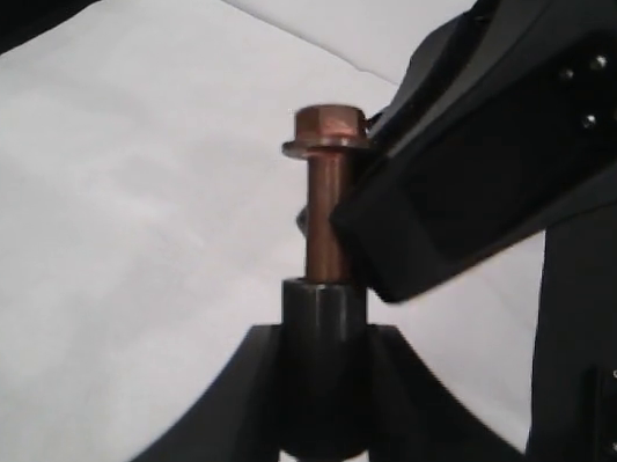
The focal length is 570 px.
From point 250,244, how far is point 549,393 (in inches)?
10.95

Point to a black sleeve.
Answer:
[322,321]

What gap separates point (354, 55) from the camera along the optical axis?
706 mm

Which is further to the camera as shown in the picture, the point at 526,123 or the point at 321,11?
the point at 321,11

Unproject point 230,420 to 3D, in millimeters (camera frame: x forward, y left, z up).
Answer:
(81, 11, -26)

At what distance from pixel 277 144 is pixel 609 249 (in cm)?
37.2

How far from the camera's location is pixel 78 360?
0.403 meters

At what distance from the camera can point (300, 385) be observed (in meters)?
0.107

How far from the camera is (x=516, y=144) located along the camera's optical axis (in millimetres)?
105

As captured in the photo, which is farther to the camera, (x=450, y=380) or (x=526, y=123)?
(x=450, y=380)

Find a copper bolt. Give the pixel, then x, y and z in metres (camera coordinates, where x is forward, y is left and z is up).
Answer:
(327, 221), at (0.112, -0.004, 0.002)

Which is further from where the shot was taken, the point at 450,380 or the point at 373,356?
the point at 450,380

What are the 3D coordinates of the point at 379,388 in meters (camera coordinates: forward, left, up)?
(0.096, -0.012, -0.026)

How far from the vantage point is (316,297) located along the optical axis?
0.353 feet

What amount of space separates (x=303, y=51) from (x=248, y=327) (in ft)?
1.302

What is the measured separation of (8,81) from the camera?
553mm

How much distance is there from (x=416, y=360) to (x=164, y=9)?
0.686 meters

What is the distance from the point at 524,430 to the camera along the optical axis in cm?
44.9

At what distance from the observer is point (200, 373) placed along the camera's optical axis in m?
0.417
